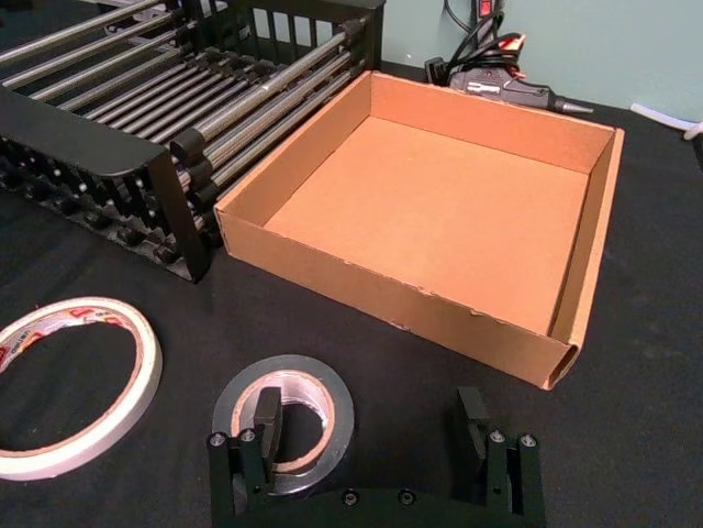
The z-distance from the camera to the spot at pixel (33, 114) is 22.4 centimeters.
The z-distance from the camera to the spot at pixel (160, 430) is 20.1 centimeters.
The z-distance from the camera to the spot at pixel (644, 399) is 20.9 centimeters.
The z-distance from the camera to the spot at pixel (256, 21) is 51.1 centimeters.
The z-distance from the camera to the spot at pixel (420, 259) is 27.2 centimeters.
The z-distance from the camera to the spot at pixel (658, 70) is 36.3 centimeters.
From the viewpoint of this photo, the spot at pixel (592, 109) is 37.0 centimeters away.
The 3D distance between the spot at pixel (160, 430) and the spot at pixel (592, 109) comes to 40.3 centimeters.
